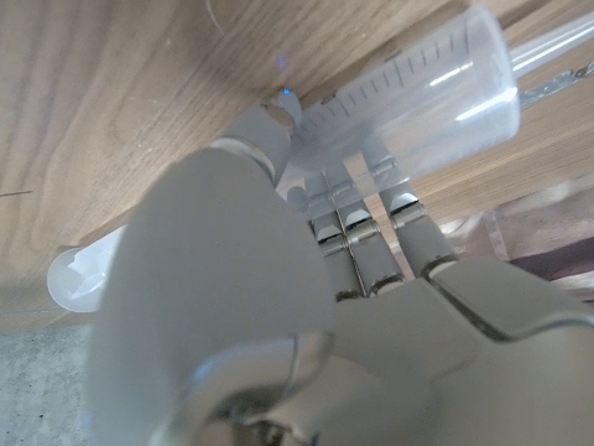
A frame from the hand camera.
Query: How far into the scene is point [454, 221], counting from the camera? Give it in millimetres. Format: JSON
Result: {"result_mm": 354}
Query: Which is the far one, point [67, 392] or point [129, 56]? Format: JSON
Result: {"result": "point [67, 392]"}
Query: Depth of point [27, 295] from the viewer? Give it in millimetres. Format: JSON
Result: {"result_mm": 299}
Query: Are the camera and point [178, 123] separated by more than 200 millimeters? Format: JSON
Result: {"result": false}
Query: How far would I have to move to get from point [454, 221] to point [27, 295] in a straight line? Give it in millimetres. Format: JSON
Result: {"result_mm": 486}
